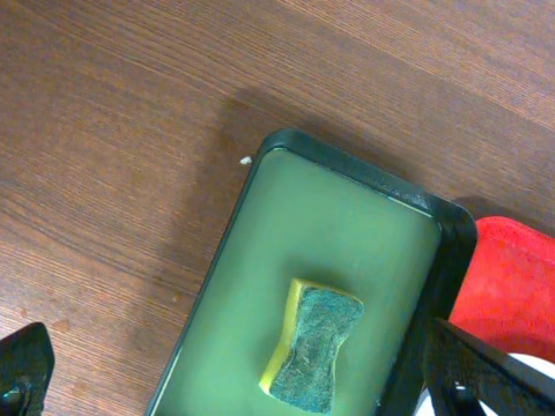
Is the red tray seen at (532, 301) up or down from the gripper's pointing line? Down.
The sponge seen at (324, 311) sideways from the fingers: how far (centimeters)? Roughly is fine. 6 cm to the right.
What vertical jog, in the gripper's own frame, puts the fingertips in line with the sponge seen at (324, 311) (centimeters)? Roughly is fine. 13 cm down.
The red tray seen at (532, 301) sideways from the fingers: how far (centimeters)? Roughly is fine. 26 cm to the right.
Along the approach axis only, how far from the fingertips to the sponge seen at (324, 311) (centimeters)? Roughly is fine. Around 16 cm.
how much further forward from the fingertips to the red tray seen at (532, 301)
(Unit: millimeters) Around 196 mm.
